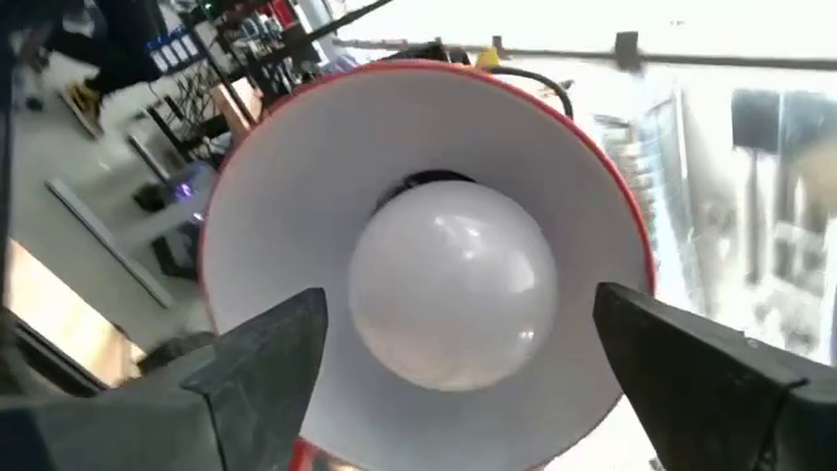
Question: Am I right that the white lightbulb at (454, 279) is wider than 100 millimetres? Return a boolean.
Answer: False

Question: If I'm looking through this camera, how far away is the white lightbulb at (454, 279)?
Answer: Approximately 107 millimetres

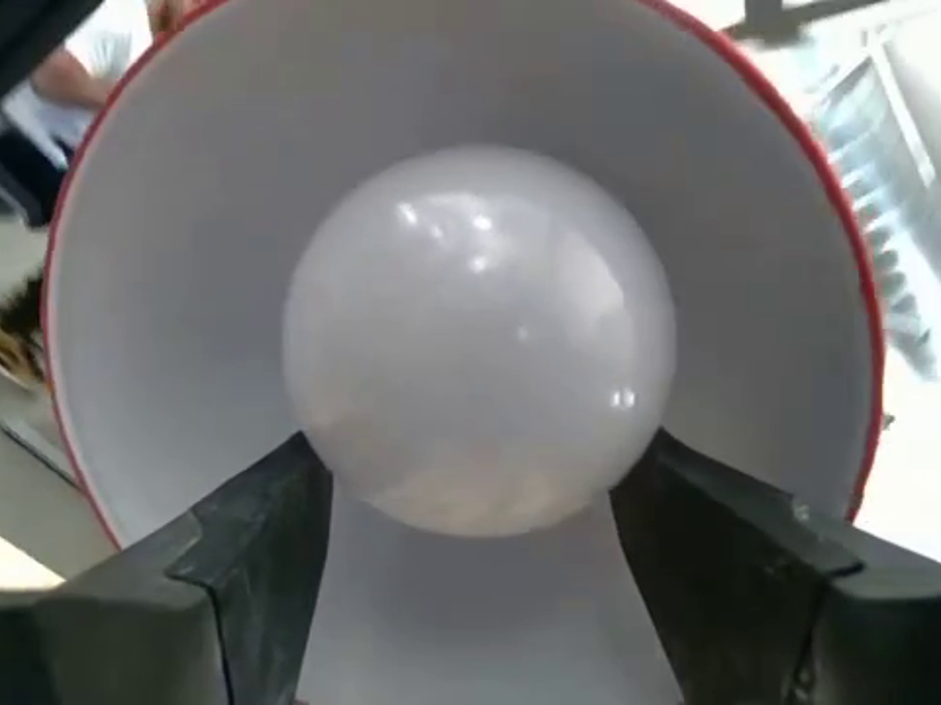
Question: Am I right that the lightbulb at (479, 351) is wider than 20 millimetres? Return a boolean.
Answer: True

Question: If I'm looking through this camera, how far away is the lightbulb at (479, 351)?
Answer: Approximately 81 millimetres

